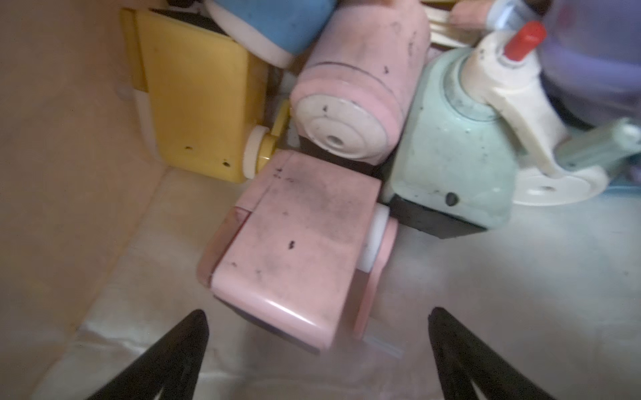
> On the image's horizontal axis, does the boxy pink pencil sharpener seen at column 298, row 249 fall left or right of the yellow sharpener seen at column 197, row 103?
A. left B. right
B
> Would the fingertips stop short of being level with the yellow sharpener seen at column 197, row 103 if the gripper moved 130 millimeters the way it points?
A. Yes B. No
B
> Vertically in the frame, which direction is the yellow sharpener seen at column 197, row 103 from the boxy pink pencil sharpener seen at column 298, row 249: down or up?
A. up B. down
A
